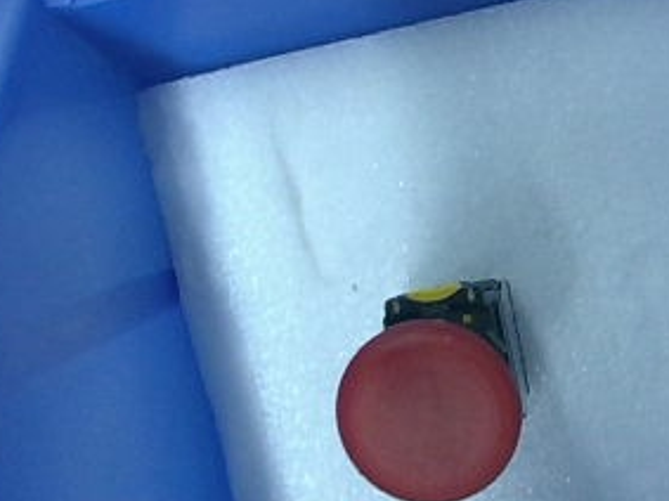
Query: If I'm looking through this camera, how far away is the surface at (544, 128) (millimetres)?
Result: Approximately 288mm.
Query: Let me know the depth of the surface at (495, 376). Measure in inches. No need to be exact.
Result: I'd say 9in.
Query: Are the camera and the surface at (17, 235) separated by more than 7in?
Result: yes
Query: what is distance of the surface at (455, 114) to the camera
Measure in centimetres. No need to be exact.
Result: Roughly 29cm.
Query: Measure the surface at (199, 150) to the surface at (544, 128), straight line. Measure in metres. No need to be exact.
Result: About 0.10m.
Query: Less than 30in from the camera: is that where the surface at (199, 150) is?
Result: yes
